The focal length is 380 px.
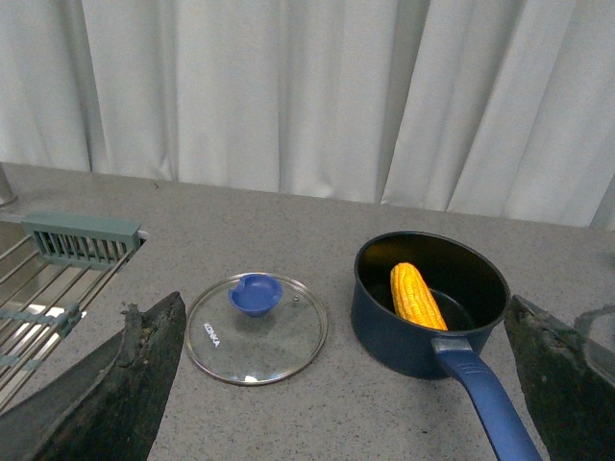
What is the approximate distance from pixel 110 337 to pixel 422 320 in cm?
34.8

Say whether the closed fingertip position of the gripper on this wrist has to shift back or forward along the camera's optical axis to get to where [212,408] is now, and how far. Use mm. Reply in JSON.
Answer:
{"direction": "forward", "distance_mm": 266}

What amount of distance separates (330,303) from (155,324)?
1.412ft

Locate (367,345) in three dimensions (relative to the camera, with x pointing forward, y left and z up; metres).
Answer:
(0.432, -0.068, -0.123)

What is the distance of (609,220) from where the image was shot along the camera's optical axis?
71.3 cm

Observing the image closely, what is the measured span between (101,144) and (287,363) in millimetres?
606

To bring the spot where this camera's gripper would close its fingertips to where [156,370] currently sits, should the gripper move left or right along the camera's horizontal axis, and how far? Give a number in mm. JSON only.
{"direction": "left", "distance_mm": 43}

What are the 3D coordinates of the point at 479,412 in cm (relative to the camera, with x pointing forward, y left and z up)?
(27.9, -12.6, -12.9)

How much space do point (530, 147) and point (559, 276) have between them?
8.81 inches

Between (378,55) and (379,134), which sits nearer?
(378,55)

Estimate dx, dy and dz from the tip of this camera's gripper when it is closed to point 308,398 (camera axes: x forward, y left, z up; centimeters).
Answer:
(28.2, 0.8, -14.4)

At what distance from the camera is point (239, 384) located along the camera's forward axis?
392 mm

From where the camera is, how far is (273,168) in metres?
0.718

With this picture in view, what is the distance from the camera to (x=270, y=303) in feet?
1.384

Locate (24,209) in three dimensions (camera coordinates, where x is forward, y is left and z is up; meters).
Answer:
(0.652, 0.485, 0.046)

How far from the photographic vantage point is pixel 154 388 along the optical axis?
81 millimetres

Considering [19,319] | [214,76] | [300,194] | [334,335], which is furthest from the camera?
[300,194]

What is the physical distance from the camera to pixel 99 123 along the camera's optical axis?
28.82 inches

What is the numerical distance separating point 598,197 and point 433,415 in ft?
1.818

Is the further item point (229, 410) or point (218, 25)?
point (218, 25)

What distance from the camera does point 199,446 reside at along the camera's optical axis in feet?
1.110

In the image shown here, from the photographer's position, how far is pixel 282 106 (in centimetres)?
66.3

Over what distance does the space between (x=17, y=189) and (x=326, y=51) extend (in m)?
0.610

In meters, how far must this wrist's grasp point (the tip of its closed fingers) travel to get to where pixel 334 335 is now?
0.368

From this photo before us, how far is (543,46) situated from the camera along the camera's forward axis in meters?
0.545

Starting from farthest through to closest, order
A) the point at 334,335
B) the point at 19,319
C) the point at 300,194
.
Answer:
1. the point at 300,194
2. the point at 19,319
3. the point at 334,335

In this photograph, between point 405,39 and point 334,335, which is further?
point 405,39
